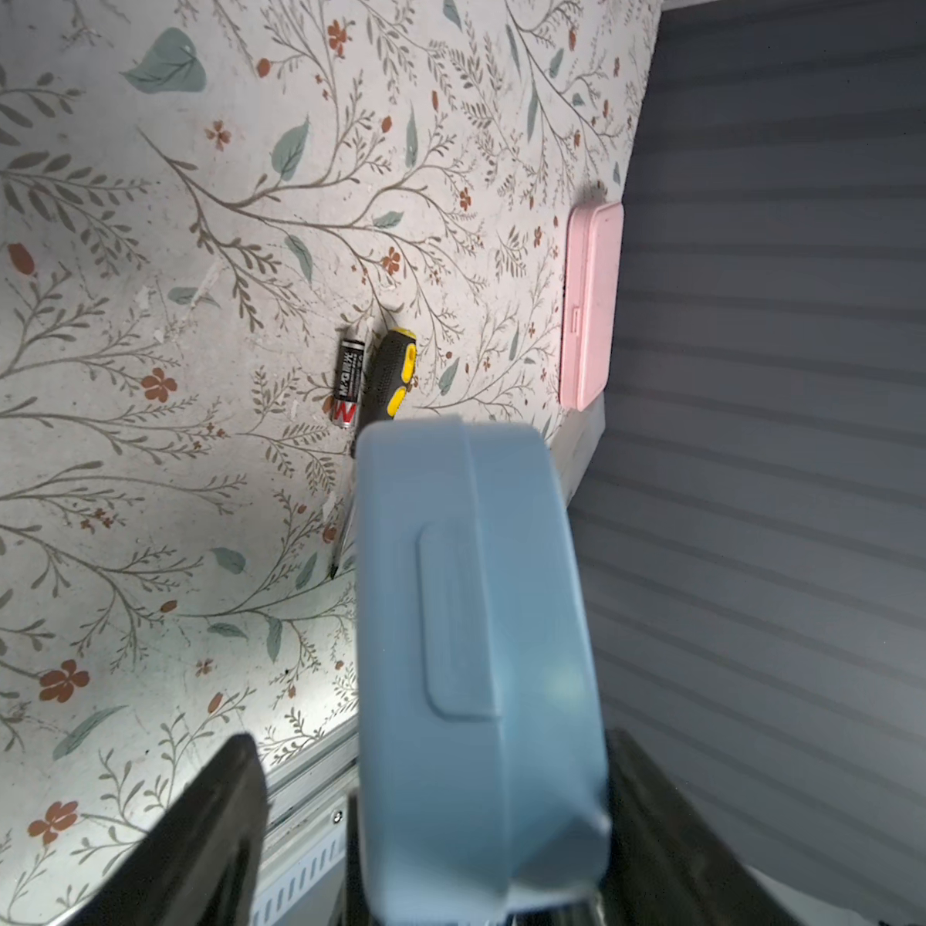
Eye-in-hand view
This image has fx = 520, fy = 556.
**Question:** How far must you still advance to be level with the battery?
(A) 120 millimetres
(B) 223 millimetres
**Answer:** (B)

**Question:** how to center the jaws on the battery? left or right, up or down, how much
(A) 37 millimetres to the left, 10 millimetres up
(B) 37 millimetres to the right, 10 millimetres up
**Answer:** (A)

